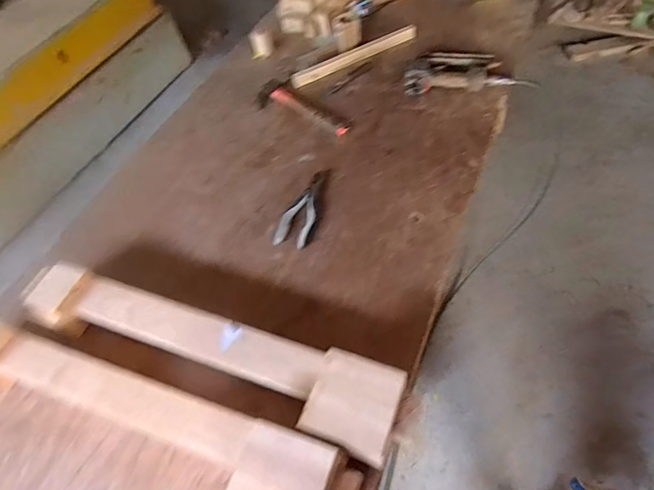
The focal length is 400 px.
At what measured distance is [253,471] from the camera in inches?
20.13

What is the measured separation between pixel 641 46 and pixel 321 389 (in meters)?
2.080

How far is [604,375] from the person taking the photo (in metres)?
1.227

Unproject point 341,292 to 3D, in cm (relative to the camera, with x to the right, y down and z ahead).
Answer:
(3.0, 8.8, 74.6)

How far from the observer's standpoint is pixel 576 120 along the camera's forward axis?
161.8 cm

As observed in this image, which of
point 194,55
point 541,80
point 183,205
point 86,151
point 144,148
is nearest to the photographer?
point 183,205

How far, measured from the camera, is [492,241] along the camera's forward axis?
4.961ft

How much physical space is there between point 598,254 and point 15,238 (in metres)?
2.356

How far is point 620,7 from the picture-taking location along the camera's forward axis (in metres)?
1.630

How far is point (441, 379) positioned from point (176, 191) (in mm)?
978

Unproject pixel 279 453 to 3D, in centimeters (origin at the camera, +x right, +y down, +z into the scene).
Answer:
(-5.8, 26.3, 51.9)

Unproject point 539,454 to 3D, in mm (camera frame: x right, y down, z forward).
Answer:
(624, 618, 1131)

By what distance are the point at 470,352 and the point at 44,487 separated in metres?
1.119

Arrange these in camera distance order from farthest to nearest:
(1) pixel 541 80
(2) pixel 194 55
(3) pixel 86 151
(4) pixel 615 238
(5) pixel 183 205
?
(2) pixel 194 55 → (3) pixel 86 151 → (1) pixel 541 80 → (4) pixel 615 238 → (5) pixel 183 205

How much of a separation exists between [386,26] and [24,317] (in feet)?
3.828

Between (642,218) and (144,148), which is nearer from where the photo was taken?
(144,148)

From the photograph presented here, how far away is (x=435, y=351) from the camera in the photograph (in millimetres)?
1341

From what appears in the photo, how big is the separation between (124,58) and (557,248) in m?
2.123

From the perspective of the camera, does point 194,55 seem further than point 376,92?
Yes

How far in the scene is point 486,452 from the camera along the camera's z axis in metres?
1.191

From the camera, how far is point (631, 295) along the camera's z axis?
4.100ft

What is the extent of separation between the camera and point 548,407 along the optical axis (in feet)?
3.905

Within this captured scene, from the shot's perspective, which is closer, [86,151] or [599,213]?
[599,213]
